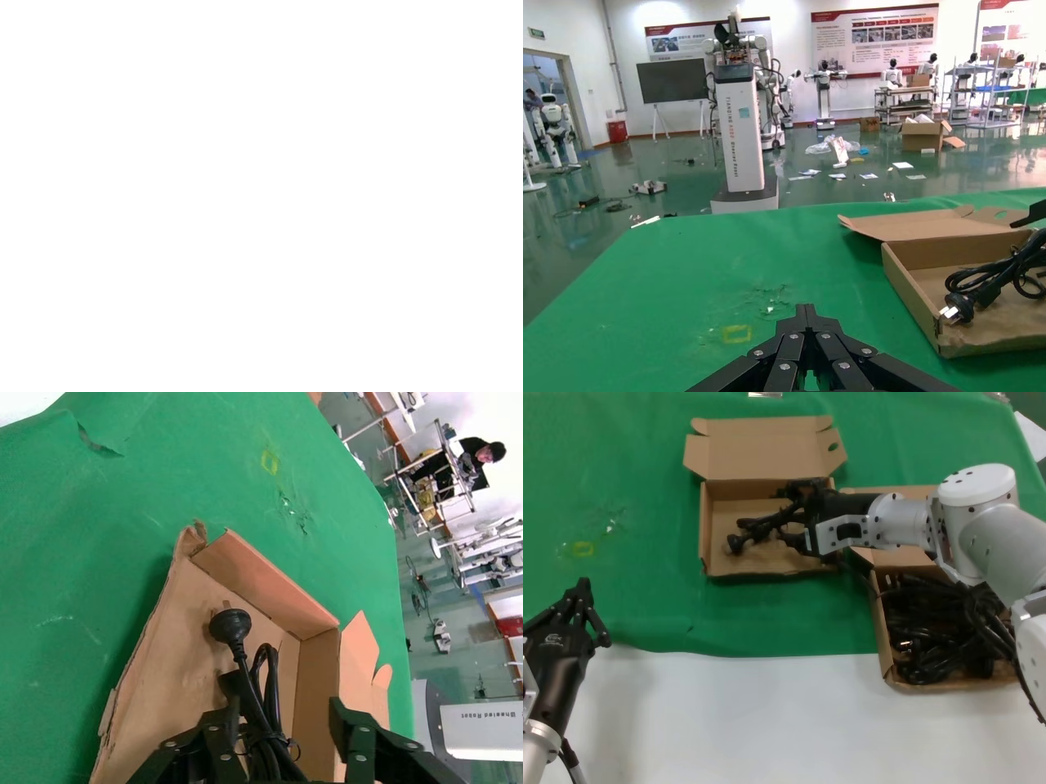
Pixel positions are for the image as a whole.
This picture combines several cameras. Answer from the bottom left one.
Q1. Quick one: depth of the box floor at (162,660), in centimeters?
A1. 24.5

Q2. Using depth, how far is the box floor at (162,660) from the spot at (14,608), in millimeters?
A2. 101

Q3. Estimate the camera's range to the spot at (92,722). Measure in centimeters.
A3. 19.7

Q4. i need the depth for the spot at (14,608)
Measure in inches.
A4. 7.3

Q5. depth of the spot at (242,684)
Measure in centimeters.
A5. 25.4

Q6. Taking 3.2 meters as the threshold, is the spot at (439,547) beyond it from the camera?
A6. Yes.

